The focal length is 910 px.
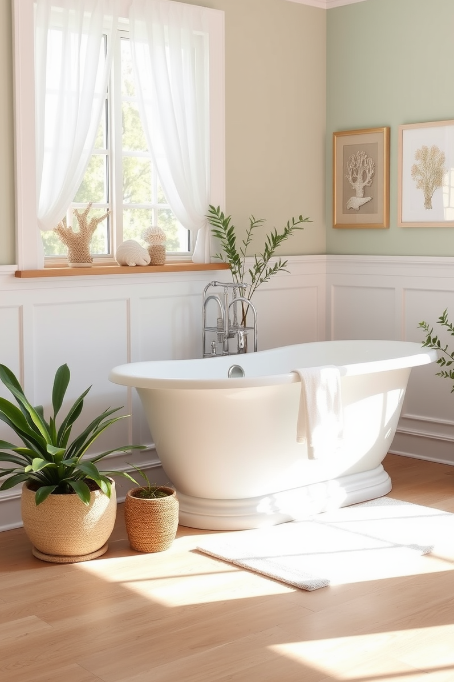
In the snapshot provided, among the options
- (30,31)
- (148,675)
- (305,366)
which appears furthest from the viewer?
(305,366)

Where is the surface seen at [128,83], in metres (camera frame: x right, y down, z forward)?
(-0.49, -1.28, 4.52)

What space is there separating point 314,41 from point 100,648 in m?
3.75

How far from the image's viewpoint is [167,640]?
2.87 meters

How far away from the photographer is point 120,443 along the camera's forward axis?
4.49m

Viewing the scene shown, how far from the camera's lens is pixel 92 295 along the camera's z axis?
432 cm

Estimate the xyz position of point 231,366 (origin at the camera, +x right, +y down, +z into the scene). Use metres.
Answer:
(0.02, 0.12, 4.40)

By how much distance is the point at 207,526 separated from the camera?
12.8ft

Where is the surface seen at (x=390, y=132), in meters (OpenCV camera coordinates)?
(0.92, -1.18, 5.09)

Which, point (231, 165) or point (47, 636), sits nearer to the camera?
point (47, 636)

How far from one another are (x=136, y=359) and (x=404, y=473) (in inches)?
60.7

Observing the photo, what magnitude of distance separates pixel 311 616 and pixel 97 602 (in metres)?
0.74

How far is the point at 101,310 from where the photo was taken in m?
4.37

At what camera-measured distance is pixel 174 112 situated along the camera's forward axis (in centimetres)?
453

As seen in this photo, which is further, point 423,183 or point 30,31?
point 423,183

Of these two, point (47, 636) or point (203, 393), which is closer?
point (47, 636)

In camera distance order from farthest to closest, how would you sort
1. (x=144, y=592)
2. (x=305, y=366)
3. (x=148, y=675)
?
(x=305, y=366) → (x=144, y=592) → (x=148, y=675)

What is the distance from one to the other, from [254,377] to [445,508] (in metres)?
1.19

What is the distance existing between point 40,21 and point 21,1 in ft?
0.37

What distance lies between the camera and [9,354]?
4.03m

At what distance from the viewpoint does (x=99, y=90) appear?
4261mm

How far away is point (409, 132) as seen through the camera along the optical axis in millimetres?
4980

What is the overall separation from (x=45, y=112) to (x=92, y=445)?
155 cm
